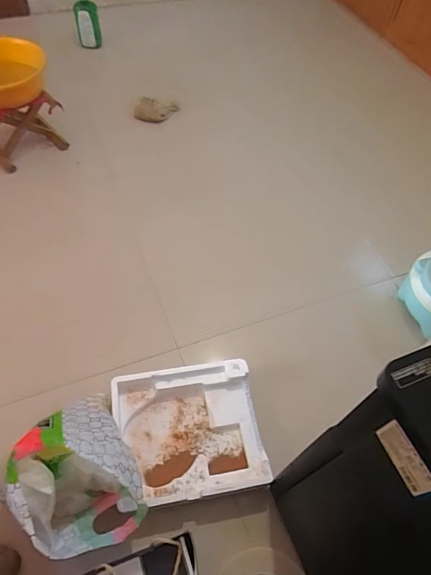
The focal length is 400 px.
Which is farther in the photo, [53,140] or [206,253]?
[206,253]

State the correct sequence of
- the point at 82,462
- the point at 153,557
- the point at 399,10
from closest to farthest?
the point at 153,557, the point at 82,462, the point at 399,10

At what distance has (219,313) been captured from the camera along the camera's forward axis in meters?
1.926

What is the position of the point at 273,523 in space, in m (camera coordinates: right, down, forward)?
(0.138, 0.567, 0.972)

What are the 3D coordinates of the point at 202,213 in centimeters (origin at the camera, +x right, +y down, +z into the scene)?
(-6.4, -36.0, 198.1)

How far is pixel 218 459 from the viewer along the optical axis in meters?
1.030

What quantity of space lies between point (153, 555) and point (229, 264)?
1.358m

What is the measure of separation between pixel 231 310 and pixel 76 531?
1258mm

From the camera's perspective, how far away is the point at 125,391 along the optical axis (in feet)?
3.561

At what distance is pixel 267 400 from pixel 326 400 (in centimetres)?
15.8

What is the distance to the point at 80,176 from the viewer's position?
180.7 cm

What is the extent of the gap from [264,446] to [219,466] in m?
0.125

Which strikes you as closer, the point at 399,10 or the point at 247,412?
the point at 247,412

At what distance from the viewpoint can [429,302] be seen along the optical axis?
1.226 metres

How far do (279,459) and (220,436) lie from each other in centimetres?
16.2

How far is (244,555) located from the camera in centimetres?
92.2

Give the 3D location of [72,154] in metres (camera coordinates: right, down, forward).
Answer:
(-0.616, -0.570, 1.738)

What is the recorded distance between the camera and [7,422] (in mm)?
1123

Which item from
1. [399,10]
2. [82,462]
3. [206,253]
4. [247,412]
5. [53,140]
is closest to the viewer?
[82,462]

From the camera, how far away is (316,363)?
3.819 feet

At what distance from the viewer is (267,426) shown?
3.516 ft

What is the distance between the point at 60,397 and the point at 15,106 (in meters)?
1.156
